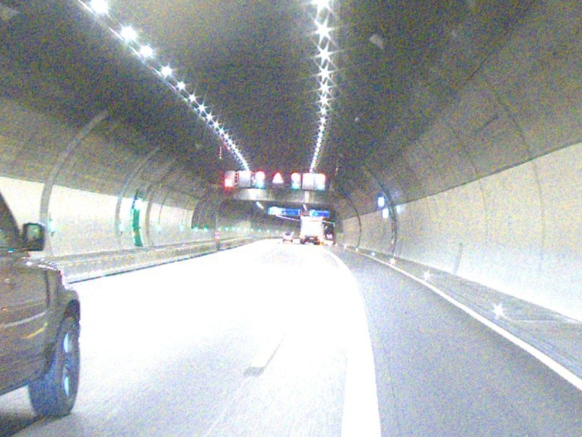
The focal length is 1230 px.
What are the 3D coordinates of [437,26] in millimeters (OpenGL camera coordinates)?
(3216, 4009, -26723)

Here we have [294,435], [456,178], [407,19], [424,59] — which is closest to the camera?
[294,435]

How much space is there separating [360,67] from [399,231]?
34898 mm

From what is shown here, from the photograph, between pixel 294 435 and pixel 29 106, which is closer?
pixel 294 435

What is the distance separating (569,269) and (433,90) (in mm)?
12546

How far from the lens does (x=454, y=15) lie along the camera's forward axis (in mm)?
24550

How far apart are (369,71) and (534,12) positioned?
22659 millimetres

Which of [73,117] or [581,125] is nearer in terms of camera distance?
[581,125]

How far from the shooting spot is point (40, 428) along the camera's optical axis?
910 centimetres

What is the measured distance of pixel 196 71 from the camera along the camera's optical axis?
5430 centimetres

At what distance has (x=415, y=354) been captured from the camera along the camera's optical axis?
1493 centimetres

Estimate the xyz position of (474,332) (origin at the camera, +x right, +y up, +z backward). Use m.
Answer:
(2.70, -1.59, -17.90)

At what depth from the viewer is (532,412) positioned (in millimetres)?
10080

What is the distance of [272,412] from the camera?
33.9 feet

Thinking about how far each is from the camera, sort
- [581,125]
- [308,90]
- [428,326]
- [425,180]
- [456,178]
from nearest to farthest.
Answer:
[428,326] → [581,125] → [456,178] → [425,180] → [308,90]

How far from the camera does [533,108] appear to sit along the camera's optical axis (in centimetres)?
2392

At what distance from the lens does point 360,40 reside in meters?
36.6

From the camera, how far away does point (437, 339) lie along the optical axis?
16971 millimetres

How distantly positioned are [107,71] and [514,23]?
1092 inches

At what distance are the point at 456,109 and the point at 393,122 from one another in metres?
16.1

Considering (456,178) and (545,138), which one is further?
(456,178)

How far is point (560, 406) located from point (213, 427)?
308 centimetres

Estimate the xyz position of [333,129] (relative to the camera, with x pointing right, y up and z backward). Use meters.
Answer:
(2.50, 4.99, -72.07)
